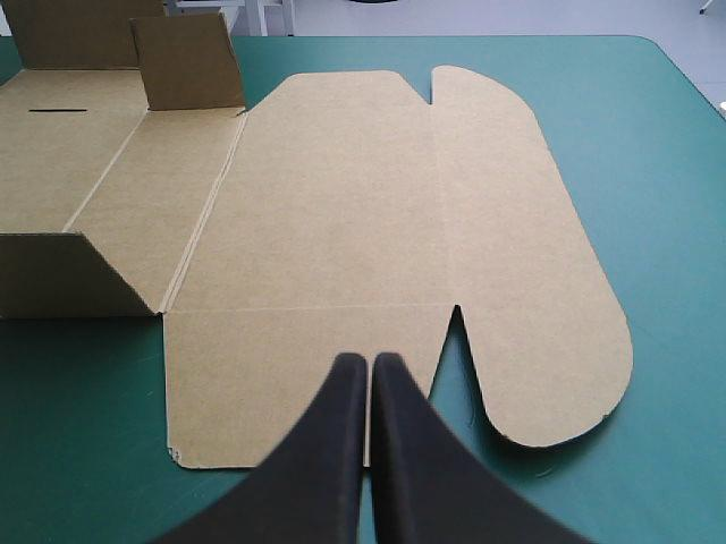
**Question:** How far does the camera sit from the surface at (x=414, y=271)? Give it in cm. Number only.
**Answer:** 37.9

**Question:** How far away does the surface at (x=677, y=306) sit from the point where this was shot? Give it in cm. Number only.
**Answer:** 35.7

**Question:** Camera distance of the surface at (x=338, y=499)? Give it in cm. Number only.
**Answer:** 6.8

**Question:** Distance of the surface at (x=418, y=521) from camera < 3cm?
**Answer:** Nope

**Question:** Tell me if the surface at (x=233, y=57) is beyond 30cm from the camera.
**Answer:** Yep

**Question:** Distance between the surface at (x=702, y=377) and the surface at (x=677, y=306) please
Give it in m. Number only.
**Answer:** 0.055

